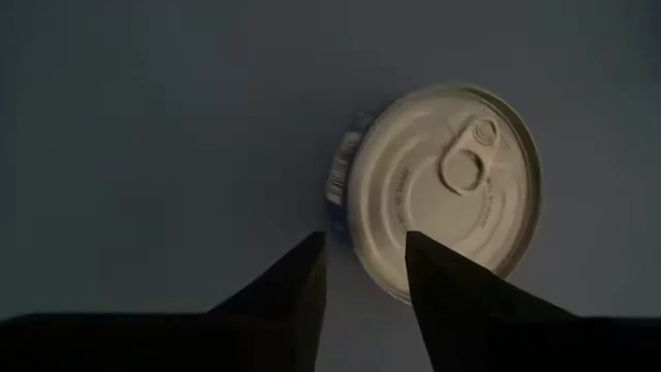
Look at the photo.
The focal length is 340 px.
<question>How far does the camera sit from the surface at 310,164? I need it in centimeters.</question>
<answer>It's roughly 14.1 centimeters from the lens.</answer>
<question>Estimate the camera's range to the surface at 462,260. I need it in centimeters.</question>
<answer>8.2 centimeters.</answer>
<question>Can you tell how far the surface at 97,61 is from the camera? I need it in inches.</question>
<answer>4.5 inches or so.</answer>
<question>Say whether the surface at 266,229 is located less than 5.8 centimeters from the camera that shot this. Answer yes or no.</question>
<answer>no</answer>
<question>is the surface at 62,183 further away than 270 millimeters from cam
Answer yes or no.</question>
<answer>no</answer>
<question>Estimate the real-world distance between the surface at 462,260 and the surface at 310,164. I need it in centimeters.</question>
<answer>approx 7.7 centimeters</answer>
